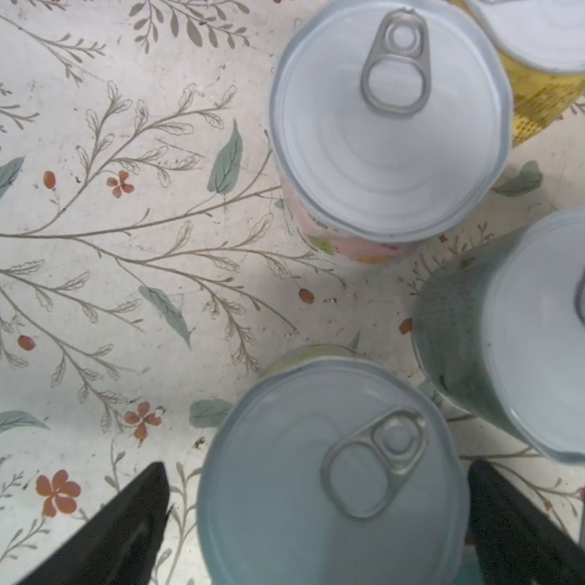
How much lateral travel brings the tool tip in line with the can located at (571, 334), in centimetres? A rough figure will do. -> Approximately 8 cm right.
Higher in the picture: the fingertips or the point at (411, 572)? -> The fingertips are higher in the picture.
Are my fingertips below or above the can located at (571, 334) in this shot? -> In the shot, the fingertips are below the can located at (571, 334).
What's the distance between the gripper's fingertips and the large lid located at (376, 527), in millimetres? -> 19 mm from the fingertips.
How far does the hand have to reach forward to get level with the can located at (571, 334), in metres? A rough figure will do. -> 0.02 m or so.
